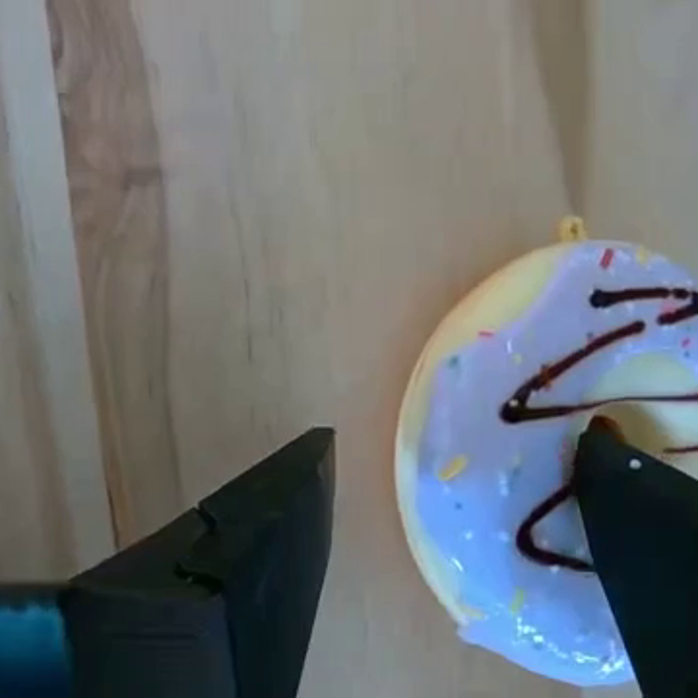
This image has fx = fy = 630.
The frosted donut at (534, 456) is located 1.2 cm from the end effector's fingertips.
